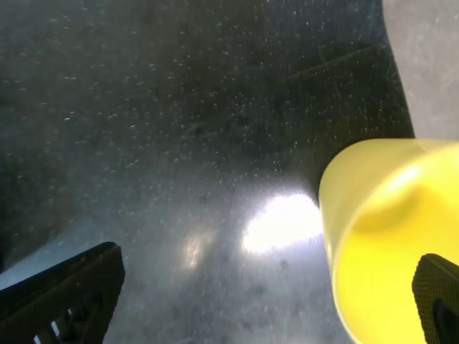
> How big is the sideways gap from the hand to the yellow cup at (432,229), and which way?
80 mm right.
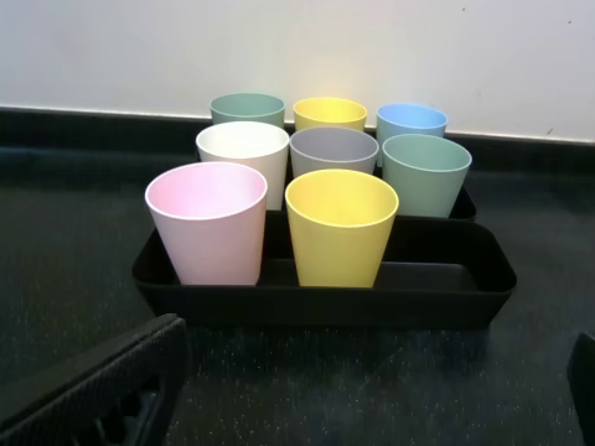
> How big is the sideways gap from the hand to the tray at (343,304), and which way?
19 mm left.
